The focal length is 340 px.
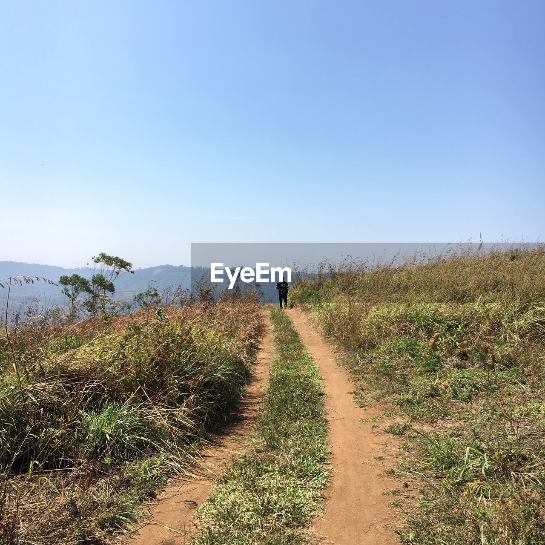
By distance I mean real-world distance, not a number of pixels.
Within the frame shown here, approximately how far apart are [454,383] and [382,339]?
2.69 meters

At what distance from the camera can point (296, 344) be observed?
411 inches

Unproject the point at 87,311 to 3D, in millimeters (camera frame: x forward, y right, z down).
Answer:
(8344, -4492, 954)

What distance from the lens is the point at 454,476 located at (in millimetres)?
3391

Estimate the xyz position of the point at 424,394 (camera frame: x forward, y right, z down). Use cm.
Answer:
(572, 252, 203)

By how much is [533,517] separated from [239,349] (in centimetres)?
645

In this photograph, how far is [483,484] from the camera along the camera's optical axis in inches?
125

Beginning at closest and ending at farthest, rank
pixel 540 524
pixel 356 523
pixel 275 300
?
pixel 540 524 < pixel 356 523 < pixel 275 300

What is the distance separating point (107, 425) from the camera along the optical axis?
422cm

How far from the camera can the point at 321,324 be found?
12.3 meters

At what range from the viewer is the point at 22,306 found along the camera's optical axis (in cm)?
670

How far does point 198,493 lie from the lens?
3717 mm

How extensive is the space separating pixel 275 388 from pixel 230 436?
1762 mm

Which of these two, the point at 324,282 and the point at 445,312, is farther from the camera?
the point at 324,282

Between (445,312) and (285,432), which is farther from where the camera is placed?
(445,312)

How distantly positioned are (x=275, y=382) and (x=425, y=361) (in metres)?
3.07

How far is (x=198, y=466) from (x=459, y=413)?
146 inches

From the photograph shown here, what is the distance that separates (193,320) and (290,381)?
2.41 m

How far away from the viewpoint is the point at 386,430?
487 cm

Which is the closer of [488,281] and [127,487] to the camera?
[127,487]

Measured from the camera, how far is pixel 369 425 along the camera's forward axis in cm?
518

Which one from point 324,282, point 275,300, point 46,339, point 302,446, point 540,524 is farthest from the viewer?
point 275,300

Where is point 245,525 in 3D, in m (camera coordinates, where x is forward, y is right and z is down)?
(3.01, -0.24, 2.21)
